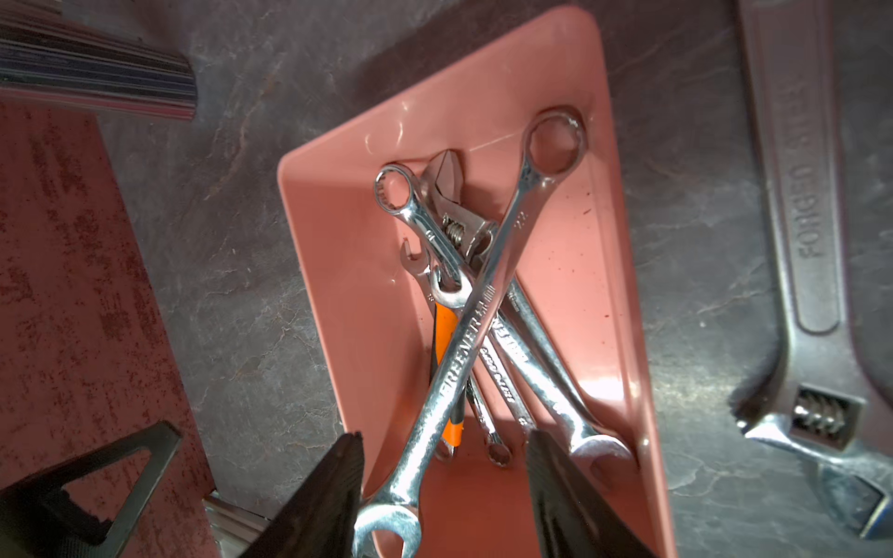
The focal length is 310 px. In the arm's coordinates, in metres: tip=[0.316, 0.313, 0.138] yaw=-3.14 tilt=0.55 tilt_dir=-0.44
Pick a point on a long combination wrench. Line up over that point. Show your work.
Long combination wrench: pixel (482, 308)
Spot straight below the gripper: (536, 317)
Gap right in the picture ≈ -0.023 m
Gap up in the picture ≈ 0.013 m
Picture right, in the arm's axes = (cos(yaw), sin(yaw)) = (cos(-3.14), sin(-3.14)) = (-1.000, -0.002)
Picture up, in the arm's axes = (-sin(yaw), cos(yaw)) = (0.002, -1.000)
Move = gap right * picture right + gap up * picture up = -0.023 * (-1.000, -0.002) + 0.013 * (0.002, -1.000) = (0.023, -0.013) m
Goal = tip + move = (0.316, 0.313) + (0.023, -0.013) = (0.339, 0.300) m
Length of the move = sqrt(0.023^2 + (-0.013)^2) = 0.026 m
Already lined up (within 0.02 m)? 0.026 >= 0.02, so no
